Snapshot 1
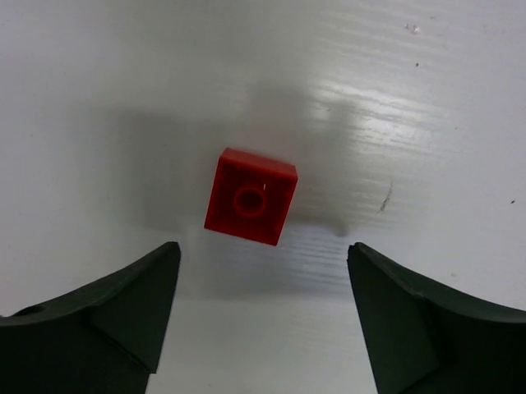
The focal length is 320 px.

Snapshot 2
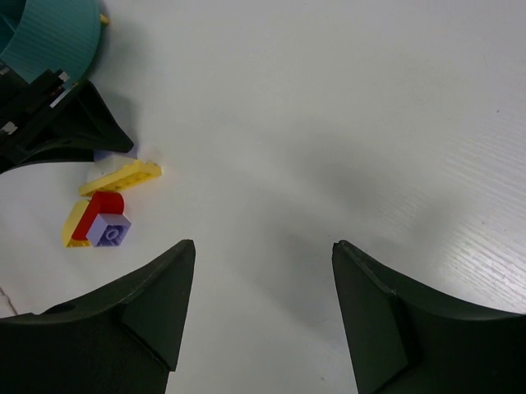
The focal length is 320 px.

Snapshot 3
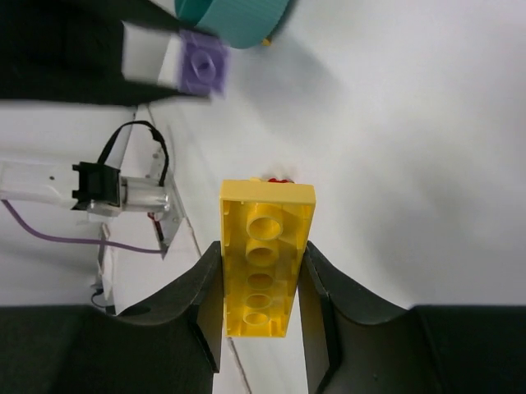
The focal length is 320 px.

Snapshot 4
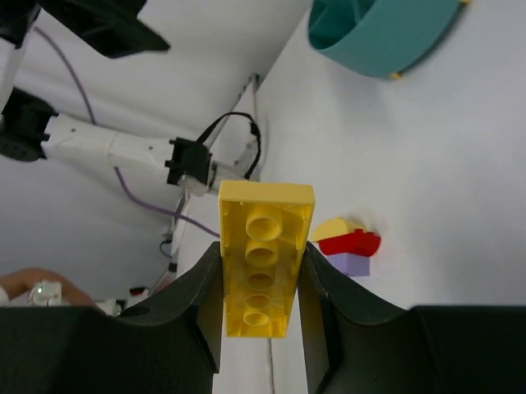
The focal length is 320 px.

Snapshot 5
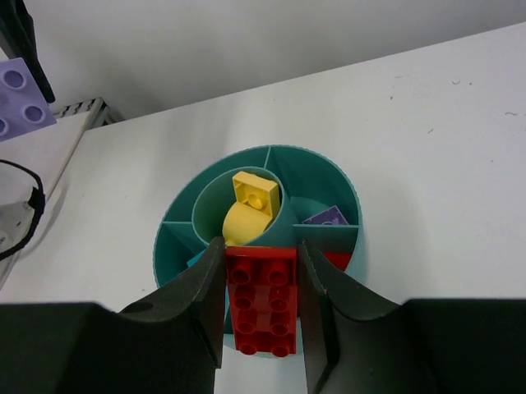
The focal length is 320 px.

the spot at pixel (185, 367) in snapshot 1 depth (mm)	192
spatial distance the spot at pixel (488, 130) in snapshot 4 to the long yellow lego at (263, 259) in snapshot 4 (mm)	235
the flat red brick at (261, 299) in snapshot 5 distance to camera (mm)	147
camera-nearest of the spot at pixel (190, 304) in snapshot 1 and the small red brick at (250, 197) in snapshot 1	small red brick at (250, 197) in snapshot 1
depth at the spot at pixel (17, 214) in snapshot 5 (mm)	448
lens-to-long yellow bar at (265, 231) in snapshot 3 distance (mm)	114
